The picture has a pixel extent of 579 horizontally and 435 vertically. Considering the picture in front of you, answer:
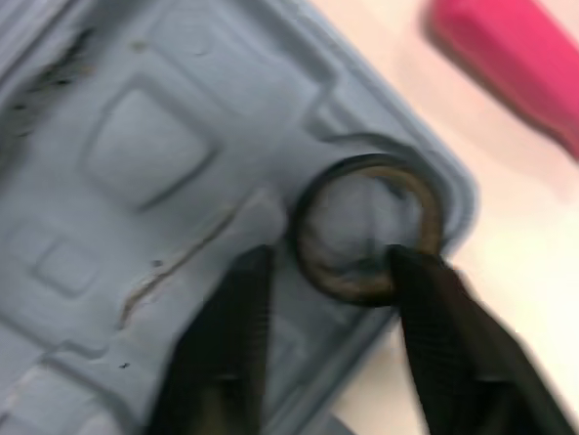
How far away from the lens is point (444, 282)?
7.6 cm

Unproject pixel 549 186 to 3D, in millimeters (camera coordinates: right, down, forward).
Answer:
(95, -11, 137)

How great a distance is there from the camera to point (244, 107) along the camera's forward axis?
109 mm

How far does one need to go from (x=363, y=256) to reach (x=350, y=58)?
55mm

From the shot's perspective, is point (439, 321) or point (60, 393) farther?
point (60, 393)

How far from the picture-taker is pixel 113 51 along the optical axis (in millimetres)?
100

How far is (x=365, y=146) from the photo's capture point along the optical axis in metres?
0.108

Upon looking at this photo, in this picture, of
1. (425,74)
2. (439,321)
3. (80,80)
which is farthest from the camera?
(425,74)

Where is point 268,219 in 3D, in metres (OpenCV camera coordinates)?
(-0.006, 0.001, 0.113)

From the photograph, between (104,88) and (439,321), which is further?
(104,88)

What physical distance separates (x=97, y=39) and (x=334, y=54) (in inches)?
2.35

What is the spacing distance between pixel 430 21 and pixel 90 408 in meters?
0.158

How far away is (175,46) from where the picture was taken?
0.340 feet

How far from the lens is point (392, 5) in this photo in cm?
11.7

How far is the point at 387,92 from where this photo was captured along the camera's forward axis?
0.103 meters

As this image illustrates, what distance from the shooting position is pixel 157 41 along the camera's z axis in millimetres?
102

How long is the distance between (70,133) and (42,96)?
0.035 feet

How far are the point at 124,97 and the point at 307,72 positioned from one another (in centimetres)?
5.0

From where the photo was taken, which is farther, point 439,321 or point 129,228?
point 129,228

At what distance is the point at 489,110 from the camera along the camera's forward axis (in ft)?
0.412

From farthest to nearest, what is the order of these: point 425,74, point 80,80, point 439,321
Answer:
point 425,74
point 80,80
point 439,321

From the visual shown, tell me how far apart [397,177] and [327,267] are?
0.032 meters

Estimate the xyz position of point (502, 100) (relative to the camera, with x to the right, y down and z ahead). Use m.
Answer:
(0.071, -0.039, 0.126)
